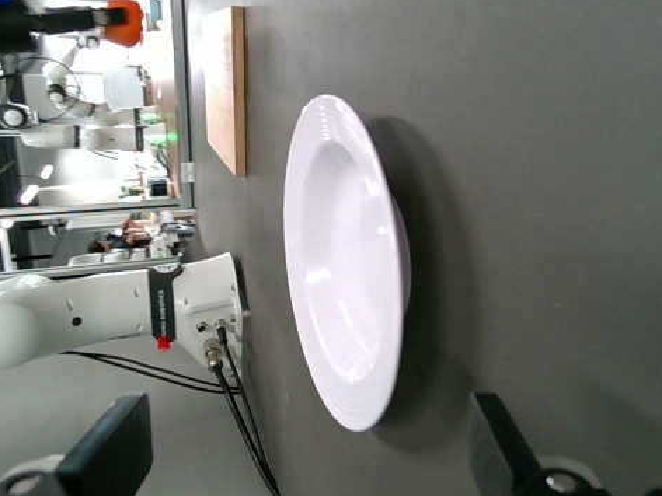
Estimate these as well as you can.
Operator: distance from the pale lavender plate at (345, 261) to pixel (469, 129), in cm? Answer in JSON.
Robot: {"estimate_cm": 17.0}
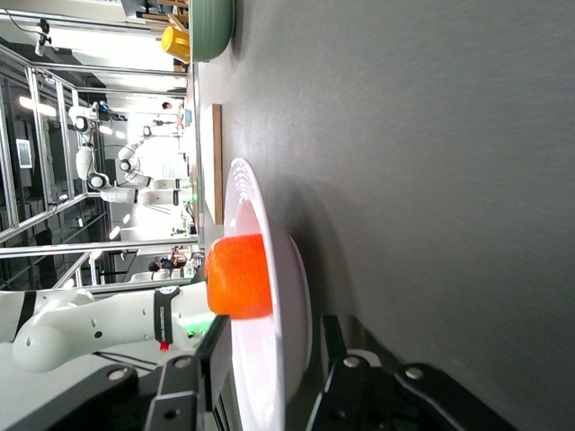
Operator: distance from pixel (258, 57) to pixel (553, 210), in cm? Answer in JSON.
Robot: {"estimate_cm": 31.3}
